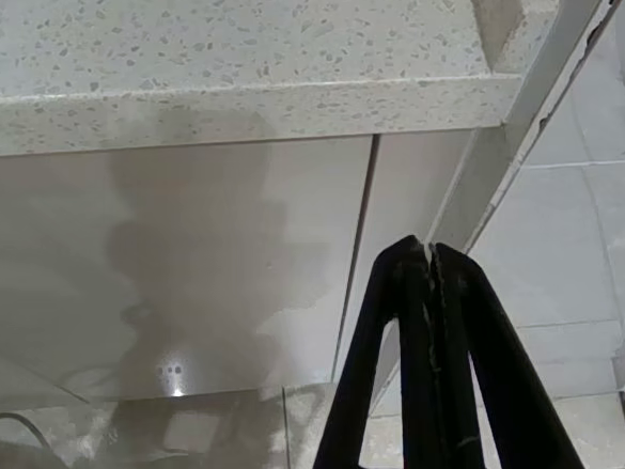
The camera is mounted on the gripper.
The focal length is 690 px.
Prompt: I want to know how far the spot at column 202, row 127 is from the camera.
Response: 0.318 m

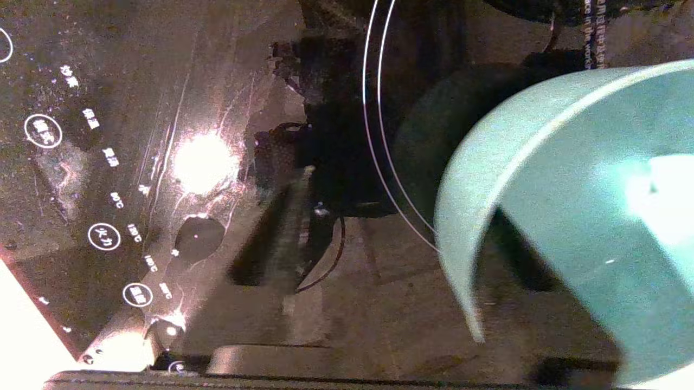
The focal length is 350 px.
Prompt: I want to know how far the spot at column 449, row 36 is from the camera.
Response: 0.134 m

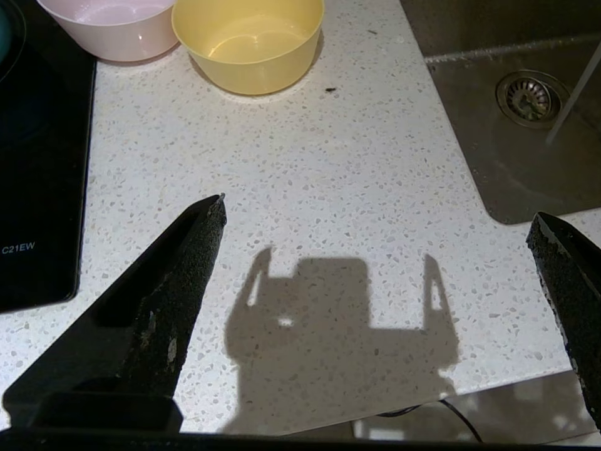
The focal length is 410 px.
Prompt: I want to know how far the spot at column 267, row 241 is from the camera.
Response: 0.289 m

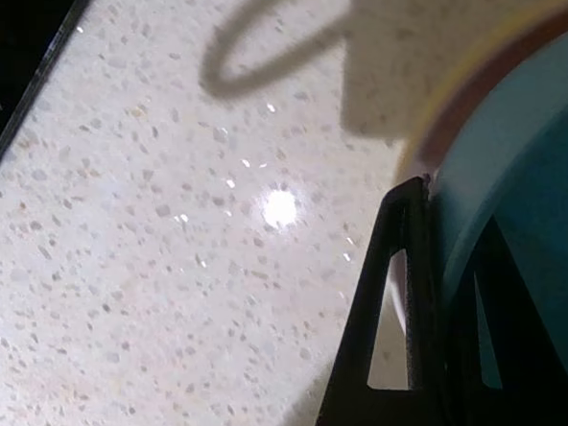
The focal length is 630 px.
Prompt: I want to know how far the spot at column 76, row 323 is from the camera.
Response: 0.235 m

